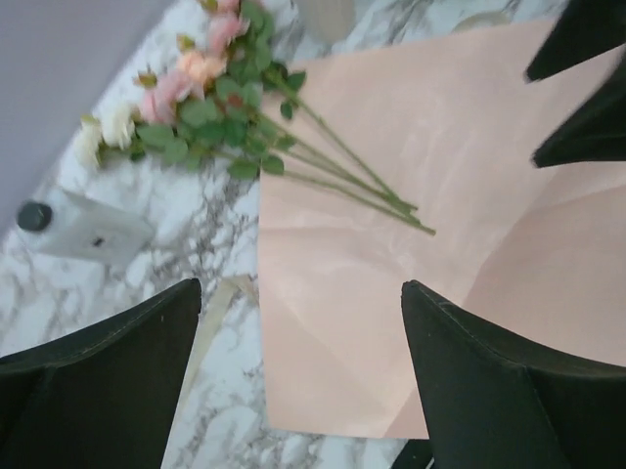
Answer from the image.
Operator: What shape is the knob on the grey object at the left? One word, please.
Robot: Round
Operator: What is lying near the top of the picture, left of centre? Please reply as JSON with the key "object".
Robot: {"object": "artificial-looking flowers with green leaves and stems"}
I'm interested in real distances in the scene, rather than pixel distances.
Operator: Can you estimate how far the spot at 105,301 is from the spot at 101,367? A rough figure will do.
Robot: The spot at 101,367 and the spot at 105,301 are 582 millimetres apart.
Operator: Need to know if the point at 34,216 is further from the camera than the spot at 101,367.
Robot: yes
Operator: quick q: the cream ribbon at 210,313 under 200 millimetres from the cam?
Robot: no
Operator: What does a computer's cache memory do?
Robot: It keeps frequently used data close at hand so the processor can get to it faster.
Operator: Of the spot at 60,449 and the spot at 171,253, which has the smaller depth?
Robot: Between the spot at 60,449 and the spot at 171,253, the one more in the foreground is the spot at 60,449.
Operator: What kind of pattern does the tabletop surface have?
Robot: It has a marble pattern, with grey veins running over white.
